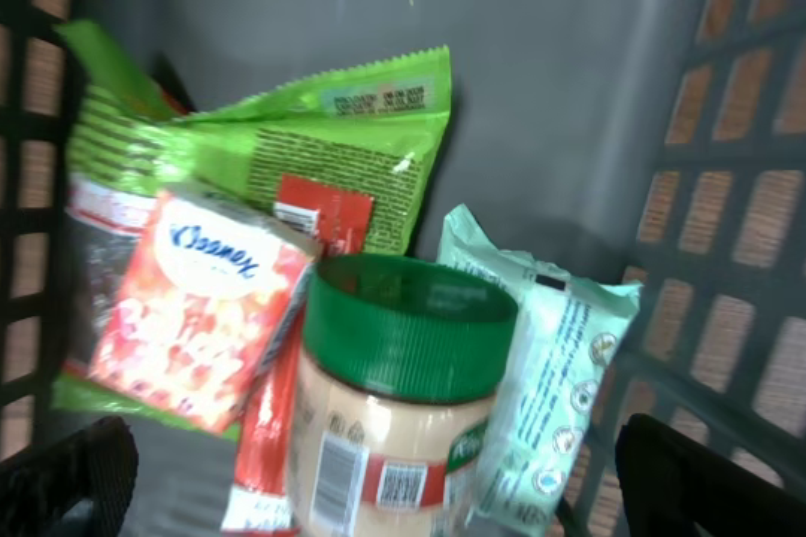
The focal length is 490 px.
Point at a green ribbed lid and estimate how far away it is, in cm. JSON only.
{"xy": [409, 321], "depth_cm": 12.6}
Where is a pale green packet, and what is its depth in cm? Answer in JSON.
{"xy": [575, 318], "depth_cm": 17.1}
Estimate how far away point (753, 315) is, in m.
0.126
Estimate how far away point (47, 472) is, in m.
0.072
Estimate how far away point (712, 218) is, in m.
0.147
